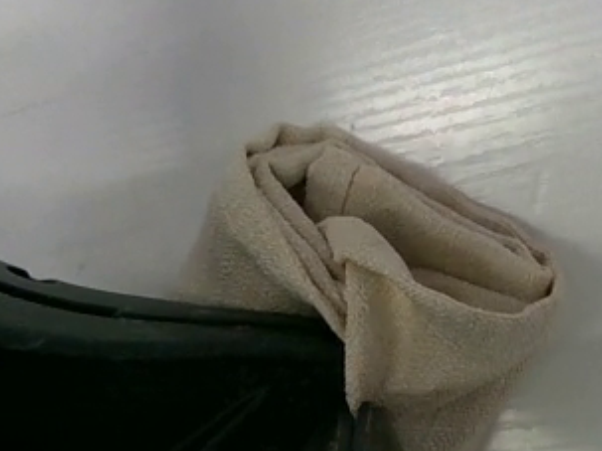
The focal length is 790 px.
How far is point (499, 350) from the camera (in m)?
0.152
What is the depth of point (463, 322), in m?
0.147
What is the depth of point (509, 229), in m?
0.165
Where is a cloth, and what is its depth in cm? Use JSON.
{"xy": [436, 291], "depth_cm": 14.6}
